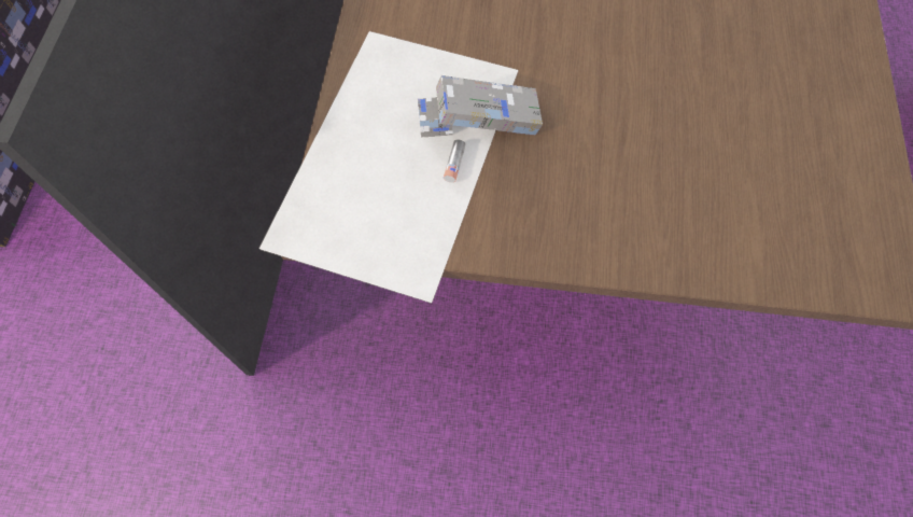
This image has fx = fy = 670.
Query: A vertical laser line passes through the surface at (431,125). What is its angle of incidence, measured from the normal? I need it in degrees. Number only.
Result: 89
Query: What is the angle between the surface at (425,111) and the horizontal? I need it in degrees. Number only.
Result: 0
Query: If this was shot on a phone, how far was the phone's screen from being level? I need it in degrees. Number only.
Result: 25
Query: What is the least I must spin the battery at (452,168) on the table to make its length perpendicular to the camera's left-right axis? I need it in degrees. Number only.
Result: 13
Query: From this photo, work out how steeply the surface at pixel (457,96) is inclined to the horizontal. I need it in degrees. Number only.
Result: 19
